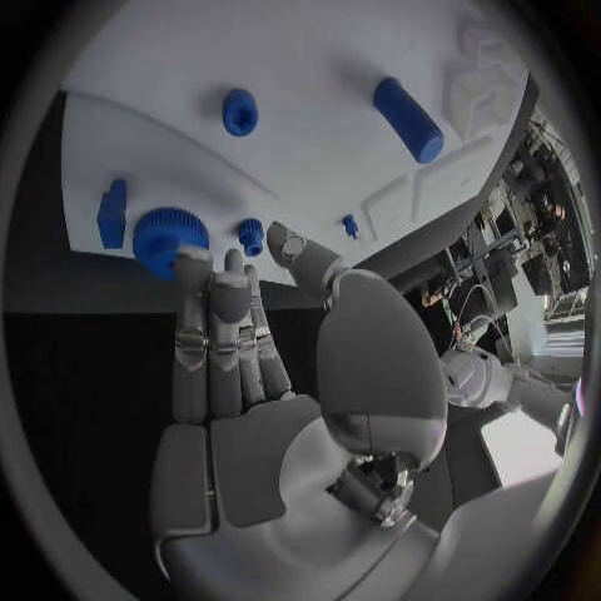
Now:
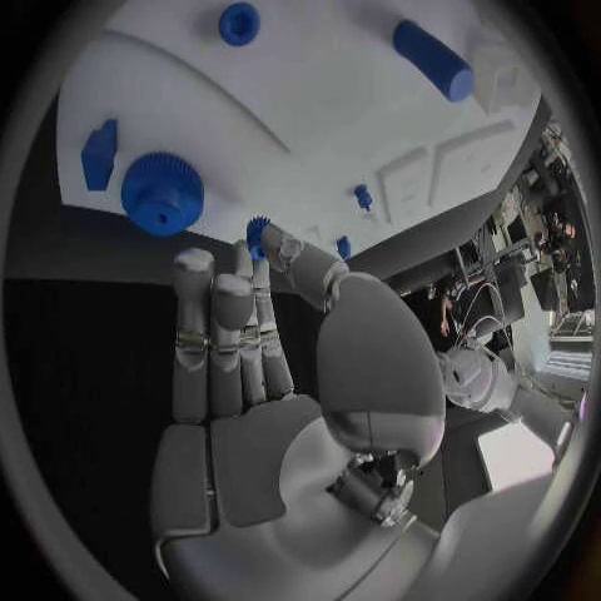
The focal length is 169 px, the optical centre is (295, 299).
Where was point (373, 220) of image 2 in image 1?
[361, 242]
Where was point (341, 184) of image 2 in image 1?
[329, 218]
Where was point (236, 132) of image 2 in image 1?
[236, 188]
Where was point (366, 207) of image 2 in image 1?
[353, 234]
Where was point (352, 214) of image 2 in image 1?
[341, 241]
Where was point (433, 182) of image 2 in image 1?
[415, 202]
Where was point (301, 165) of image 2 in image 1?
[293, 208]
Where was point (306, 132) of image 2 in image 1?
[298, 184]
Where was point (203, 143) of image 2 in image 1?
[207, 198]
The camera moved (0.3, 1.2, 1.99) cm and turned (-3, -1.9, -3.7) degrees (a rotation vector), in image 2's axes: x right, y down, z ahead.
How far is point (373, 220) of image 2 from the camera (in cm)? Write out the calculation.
Match in image 1: (361, 242)
Lens distortion: too large to triangulate
Estimated depth: about 20.3 cm
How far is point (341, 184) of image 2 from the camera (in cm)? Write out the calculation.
Match in image 1: (329, 218)
Lens distortion: too large to triangulate
Estimated depth: about 13.7 cm
